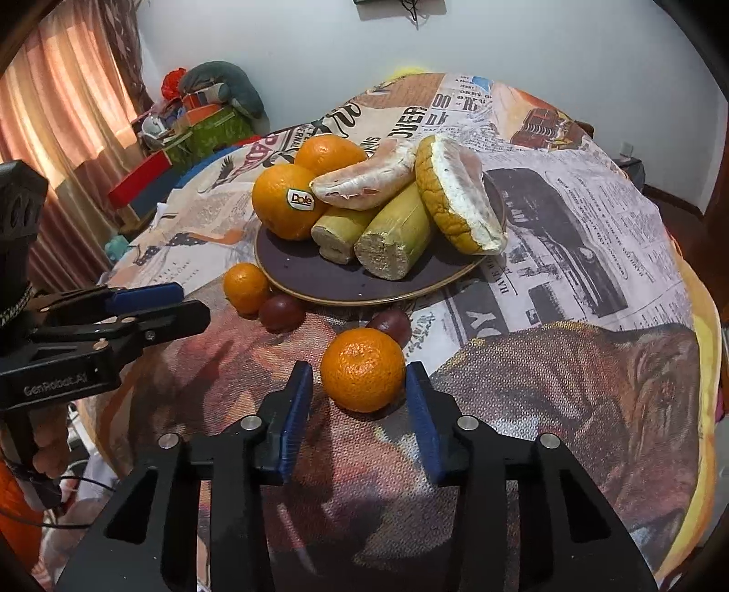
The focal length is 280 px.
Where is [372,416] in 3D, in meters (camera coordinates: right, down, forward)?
(0.007, 0.052, 0.121)

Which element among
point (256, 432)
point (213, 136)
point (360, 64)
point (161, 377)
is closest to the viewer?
point (256, 432)

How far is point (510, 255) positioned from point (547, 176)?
13.3 cm

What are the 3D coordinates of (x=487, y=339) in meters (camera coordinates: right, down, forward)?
(0.067, 0.019, 0.132)

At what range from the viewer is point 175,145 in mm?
1178

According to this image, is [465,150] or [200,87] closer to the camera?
[465,150]

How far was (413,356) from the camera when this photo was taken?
0.138 m

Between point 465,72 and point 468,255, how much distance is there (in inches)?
55.98

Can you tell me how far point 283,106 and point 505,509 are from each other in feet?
5.996

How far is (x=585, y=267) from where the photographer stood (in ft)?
0.476

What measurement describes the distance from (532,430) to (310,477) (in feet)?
0.329

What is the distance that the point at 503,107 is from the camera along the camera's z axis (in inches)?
15.05

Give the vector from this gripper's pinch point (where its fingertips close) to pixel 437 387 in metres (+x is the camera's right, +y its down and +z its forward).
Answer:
(0.037, 0.003, -0.006)

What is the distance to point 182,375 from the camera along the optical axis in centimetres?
15.5

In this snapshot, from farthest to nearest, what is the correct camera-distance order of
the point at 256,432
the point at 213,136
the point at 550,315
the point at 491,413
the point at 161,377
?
the point at 213,136, the point at 161,377, the point at 550,315, the point at 491,413, the point at 256,432

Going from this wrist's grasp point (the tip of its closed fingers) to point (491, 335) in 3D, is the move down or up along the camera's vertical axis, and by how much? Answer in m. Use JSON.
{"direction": "up", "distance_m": 0.020}

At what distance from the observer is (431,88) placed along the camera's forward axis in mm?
439

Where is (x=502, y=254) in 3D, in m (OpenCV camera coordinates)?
(0.094, -0.031, 0.163)

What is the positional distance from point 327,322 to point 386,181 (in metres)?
0.093

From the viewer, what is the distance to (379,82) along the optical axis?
1.119 metres

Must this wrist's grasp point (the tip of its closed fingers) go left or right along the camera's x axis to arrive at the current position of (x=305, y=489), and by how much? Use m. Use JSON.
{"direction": "left", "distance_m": 0.023}

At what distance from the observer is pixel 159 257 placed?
0.825ft

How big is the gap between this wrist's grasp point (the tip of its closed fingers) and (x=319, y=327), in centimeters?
4.5

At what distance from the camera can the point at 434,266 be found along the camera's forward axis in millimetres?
167

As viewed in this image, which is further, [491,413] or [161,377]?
[161,377]

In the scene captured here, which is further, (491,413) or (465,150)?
(465,150)

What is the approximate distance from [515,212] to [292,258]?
17.6cm
